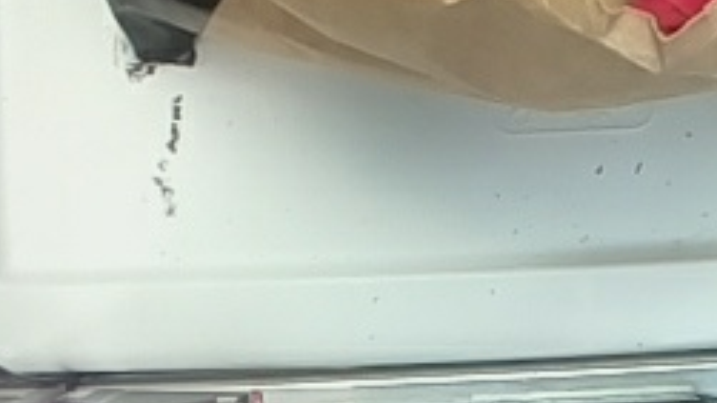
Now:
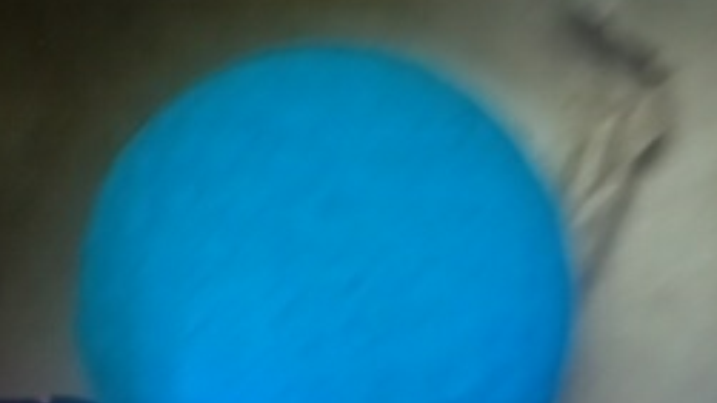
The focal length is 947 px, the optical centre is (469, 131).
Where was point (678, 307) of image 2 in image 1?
out of view
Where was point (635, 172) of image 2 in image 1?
out of view
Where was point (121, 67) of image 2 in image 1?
out of view
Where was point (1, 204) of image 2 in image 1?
out of view
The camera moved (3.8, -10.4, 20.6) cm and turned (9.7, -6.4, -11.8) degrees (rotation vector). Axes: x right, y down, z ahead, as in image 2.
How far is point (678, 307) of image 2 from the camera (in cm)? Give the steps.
In image 1: out of view, so can't triangulate
Depth ≈ 9.9 cm
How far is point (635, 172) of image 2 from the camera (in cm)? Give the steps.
In image 1: out of view, so can't triangulate
Depth ≈ 10.2 cm
